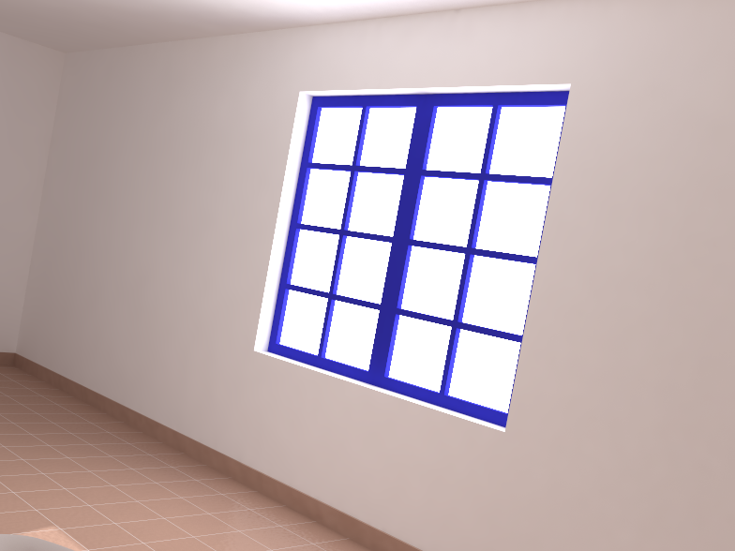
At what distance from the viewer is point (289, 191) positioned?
4598 mm

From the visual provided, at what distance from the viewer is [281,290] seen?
4616 mm

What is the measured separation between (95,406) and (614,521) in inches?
153

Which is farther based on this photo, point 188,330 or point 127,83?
point 127,83

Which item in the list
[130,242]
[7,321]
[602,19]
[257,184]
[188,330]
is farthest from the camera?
[7,321]

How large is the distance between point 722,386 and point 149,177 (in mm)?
3985

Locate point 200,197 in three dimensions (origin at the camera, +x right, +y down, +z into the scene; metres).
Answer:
(-1.02, -0.47, 5.12)

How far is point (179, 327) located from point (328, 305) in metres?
1.23

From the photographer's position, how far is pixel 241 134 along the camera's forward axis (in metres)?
4.89

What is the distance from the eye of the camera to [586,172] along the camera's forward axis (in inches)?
127

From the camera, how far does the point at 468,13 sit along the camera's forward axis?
377cm

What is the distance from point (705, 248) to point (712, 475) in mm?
778

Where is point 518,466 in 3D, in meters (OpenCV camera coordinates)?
(0.61, 0.76, 3.28)

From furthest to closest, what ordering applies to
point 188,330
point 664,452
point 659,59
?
point 188,330 > point 659,59 > point 664,452

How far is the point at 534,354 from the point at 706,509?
0.87m

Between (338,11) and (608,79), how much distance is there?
1.56 m

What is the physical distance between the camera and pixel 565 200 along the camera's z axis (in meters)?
3.29

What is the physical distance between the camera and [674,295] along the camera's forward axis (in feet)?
9.57

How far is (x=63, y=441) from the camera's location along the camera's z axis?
470 centimetres

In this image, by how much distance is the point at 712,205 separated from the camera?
2.86 meters

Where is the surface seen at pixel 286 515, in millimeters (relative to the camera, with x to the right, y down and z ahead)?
(-398, 1180, 4055)

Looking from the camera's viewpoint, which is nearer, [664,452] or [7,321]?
[664,452]
